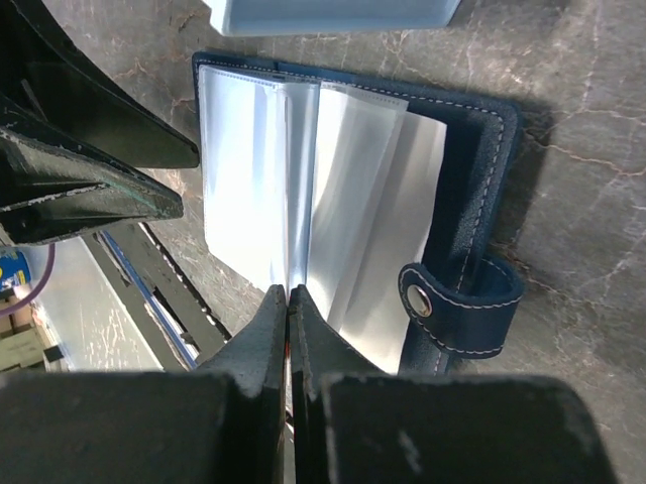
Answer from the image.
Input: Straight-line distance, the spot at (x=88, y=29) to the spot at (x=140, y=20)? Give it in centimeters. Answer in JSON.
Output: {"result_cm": 8.6}
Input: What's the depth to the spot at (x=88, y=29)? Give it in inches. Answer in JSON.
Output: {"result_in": 11.8}
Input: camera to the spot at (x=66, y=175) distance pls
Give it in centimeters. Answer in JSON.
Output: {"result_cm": 18.9}
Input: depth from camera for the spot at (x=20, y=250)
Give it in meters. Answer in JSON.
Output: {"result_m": 0.748}
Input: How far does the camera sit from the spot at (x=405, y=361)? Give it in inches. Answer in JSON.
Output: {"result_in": 6.4}
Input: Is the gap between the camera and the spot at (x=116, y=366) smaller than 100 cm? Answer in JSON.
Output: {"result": true}
